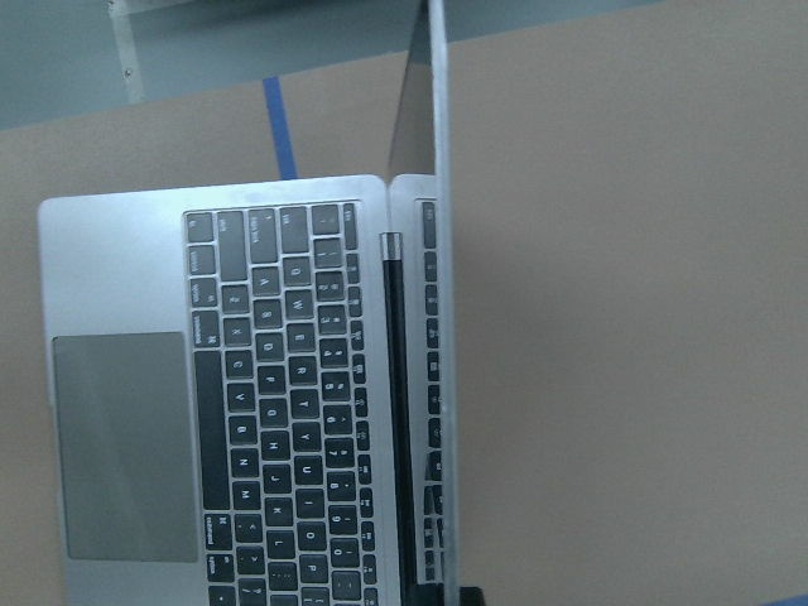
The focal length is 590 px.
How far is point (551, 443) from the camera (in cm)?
36.3
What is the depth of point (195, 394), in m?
0.341
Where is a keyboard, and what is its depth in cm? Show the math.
Location: (291, 514)
Opposite edges: (198, 412), (368, 403)
Apparent span = √((368 - 198)² + (412 - 403)²) = 170 px
Real span ≈ 9.9 cm
Distance = focal length · real span / apparent span = 590 · 9.9 / 170 = 34.4 cm
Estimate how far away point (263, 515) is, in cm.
34.2
